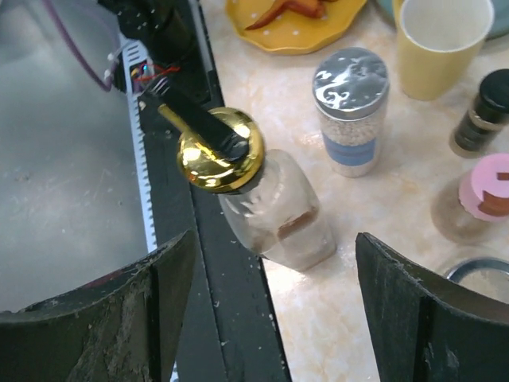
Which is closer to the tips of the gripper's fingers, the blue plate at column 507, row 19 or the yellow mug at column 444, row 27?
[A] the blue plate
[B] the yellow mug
B
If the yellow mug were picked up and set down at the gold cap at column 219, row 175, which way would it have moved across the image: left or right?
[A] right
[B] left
B
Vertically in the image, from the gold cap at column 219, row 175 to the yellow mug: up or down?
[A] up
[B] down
A
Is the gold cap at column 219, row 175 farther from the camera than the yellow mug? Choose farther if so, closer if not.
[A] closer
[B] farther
A
